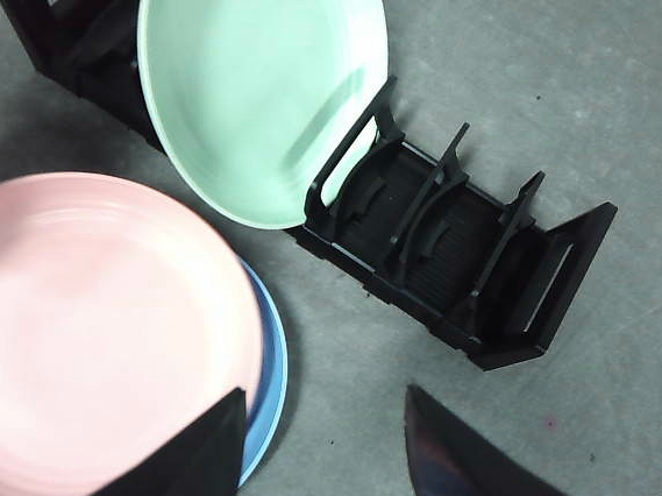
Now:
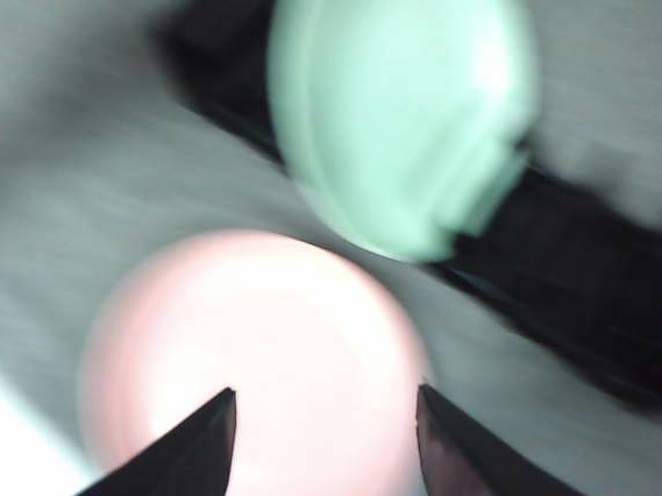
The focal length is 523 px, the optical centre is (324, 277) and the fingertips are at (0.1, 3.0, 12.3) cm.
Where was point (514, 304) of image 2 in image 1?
[364, 267]
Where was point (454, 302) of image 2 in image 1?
[315, 269]
